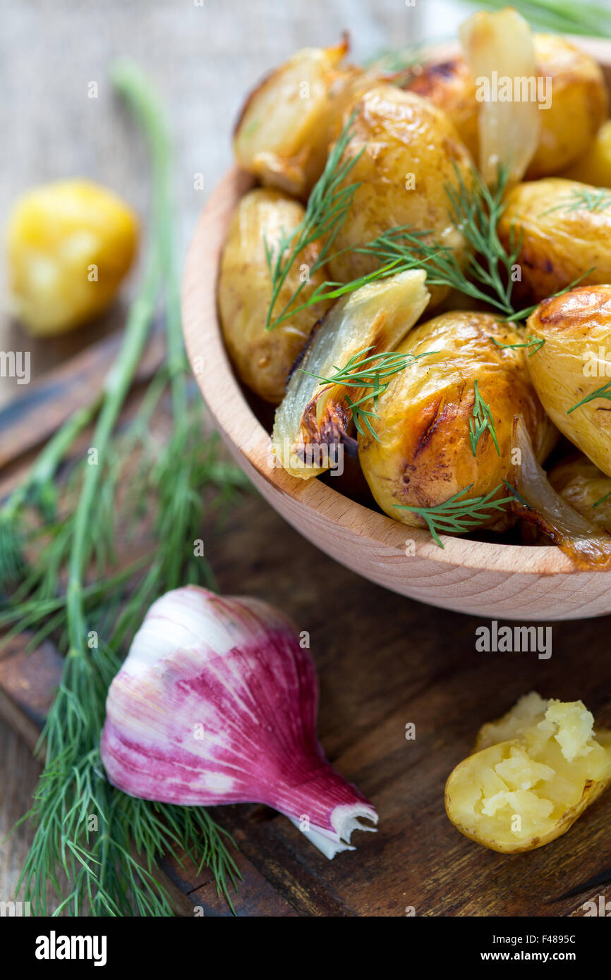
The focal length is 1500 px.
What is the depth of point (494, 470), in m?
0.313
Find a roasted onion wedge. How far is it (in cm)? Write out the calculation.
Pixel: (331, 352)
Edges: (281, 464), (411, 269)
Size in the image = sqrt((411 - 281)^2 + (464 - 269)^2) = 234 px
True size: about 5.0 cm
Depth = focal length * true size / size in the image = 1500 * 5.0 / 234 = 32.1 cm
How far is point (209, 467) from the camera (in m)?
0.424
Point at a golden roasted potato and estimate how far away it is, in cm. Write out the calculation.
Pixel: (445, 417)
Edges: (398, 519), (500, 323)
Size in the image = sqrt((500 - 398)^2 + (519 - 323)^2) = 221 px
True size: about 4.6 cm
Depth = focal length * true size / size in the image = 1500 * 4.6 / 221 = 31.2 cm
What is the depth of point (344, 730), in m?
0.364
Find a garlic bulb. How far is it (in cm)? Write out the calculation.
Pixel: (226, 718)
Edges: (136, 633), (352, 849)
Size in the image = sqrt((352 - 136)^2 + (849 - 633)^2) = 305 px
True size: about 7.0 cm
Depth = focal length * true size / size in the image = 1500 * 7.0 / 305 = 34.4 cm
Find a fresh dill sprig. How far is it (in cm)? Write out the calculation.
Pixel: (314, 225)
Edges: (267, 327), (355, 110)
Size in the image = sqrt((355 - 267)^2 + (327 - 110)^2) = 234 px
True size: about 5.3 cm
Depth = focal length * true size / size in the image = 1500 * 5.3 / 234 = 34.0 cm
